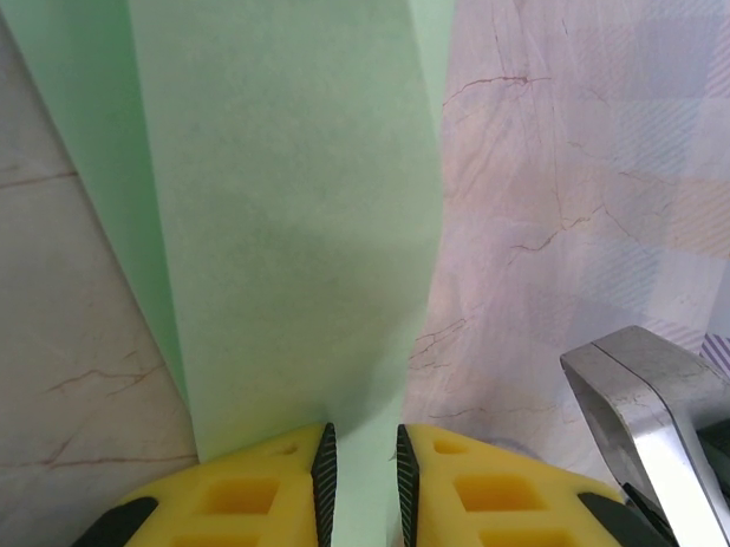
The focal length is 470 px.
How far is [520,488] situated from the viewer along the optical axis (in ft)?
0.23

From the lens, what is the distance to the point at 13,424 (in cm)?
5.4

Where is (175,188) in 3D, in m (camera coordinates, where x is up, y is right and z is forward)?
(0.011, -0.025, 0.062)

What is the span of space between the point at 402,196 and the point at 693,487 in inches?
3.28

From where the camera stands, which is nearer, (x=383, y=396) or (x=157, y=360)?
(x=157, y=360)

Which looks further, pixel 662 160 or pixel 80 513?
pixel 662 160

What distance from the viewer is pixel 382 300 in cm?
9.7

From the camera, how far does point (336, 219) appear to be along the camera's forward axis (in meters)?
0.08

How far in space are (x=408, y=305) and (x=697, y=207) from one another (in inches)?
11.56

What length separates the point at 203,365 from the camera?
0.232 ft

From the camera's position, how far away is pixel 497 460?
7.2cm

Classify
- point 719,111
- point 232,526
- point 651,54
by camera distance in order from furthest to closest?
point 719,111
point 651,54
point 232,526

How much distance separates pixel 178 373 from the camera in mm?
68

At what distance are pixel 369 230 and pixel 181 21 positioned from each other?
0.153ft

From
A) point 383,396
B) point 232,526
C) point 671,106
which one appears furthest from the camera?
point 671,106

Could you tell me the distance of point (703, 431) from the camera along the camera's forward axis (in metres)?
0.09

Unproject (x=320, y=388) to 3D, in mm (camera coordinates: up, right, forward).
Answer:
(-22, -9, 91)

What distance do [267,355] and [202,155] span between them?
35 millimetres

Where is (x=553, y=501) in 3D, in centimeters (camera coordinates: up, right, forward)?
(-3.0, 2.5, 6.1)

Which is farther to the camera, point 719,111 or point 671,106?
point 719,111

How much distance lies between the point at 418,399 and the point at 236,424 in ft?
0.17

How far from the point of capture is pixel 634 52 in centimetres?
16.2

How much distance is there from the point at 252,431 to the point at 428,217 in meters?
0.06
